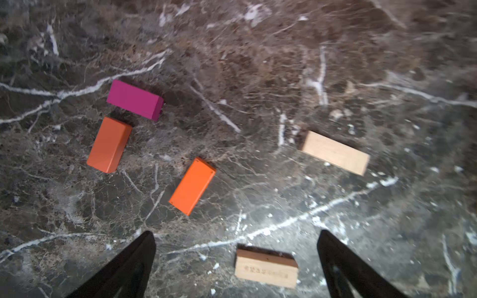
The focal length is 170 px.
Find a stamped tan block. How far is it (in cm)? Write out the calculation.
Pixel: (265, 268)
Edges: (235, 263), (297, 274)
Apparent size = √((297 − 235)² + (274 − 263)²) = 63 px
Physical size ≈ 7.4 cm
Distance from the camera = focal length × physical size / apparent size = 170 × 7.4 / 63 = 20.0 cm
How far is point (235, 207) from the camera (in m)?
0.215
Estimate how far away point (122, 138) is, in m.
0.207
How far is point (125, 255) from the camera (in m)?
0.075
